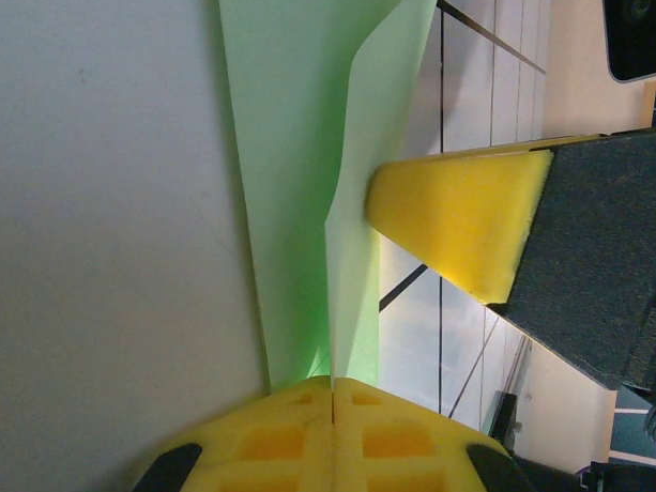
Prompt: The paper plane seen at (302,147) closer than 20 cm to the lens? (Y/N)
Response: Y.

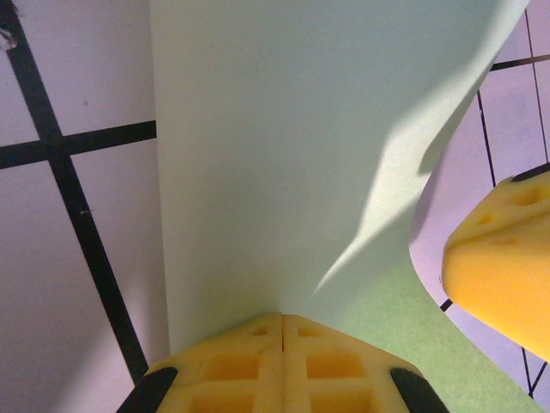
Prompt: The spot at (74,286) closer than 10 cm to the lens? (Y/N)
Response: Y.

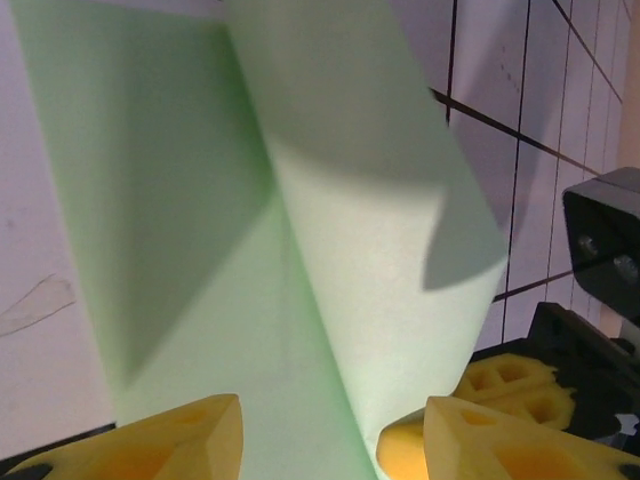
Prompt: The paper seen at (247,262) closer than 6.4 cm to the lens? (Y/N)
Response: N.

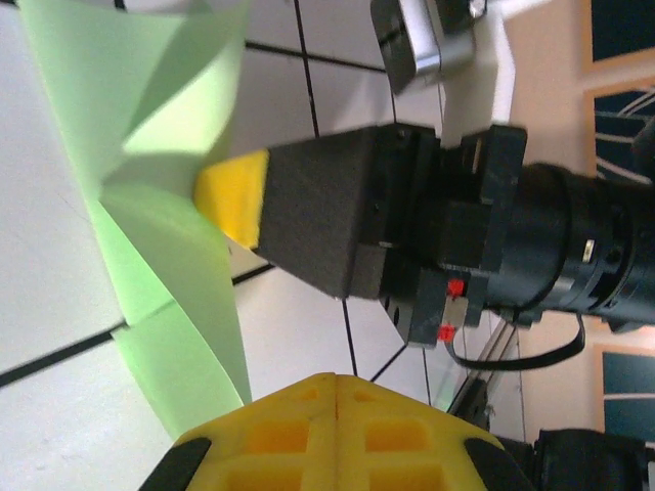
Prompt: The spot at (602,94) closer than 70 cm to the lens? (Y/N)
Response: Y.

